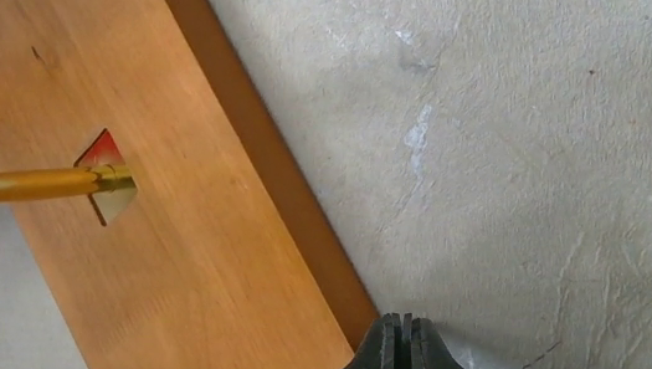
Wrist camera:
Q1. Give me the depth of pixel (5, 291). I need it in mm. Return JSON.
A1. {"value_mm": 290}

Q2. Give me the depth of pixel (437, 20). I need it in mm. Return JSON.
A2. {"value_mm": 144}

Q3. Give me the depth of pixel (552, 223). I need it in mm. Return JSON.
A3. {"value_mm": 130}

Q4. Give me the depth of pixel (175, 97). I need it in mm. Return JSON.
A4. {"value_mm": 175}

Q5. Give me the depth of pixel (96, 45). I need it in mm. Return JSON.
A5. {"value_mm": 194}

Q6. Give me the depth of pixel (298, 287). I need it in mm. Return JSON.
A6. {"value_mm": 154}

